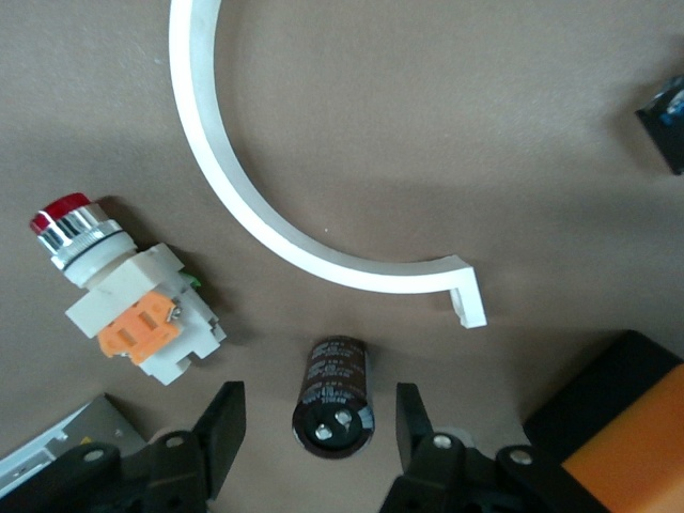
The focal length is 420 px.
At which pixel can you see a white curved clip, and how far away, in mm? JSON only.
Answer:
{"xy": [246, 214], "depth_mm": 149}

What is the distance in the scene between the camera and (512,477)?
0.099 metres

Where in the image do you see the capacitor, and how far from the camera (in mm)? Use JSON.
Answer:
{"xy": [336, 398], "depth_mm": 145}

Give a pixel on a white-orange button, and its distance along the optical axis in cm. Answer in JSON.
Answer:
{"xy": [128, 300], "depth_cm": 15.4}

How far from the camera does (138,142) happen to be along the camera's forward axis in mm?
168

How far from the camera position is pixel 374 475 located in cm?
20.6

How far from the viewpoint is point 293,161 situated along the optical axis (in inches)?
6.62

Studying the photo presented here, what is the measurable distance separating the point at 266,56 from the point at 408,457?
150 millimetres

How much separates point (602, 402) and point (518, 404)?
35mm

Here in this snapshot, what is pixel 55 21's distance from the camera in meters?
0.158

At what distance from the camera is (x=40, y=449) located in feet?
0.601

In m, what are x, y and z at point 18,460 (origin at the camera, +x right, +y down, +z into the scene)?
(-0.153, 0.093, 0.193)

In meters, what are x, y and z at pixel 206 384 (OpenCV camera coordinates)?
(-0.066, 0.058, 0.196)

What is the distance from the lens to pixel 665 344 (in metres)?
0.183

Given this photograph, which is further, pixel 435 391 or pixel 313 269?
pixel 435 391

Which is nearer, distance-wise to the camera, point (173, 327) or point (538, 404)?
point (173, 327)

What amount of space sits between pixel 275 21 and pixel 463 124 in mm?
82

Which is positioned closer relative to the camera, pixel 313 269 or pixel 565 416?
pixel 313 269

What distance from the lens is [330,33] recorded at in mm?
156

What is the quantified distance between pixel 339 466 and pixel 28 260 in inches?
6.85
